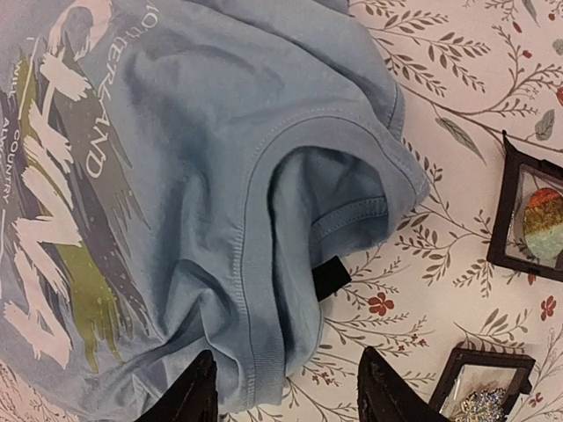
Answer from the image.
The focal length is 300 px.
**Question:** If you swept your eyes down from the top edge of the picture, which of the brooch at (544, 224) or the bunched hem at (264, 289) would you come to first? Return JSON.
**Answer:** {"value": "the brooch"}

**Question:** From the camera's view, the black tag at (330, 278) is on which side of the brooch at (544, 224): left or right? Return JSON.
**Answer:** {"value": "left"}

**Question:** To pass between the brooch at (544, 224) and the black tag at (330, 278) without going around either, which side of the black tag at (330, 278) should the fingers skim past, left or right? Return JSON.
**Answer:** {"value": "right"}

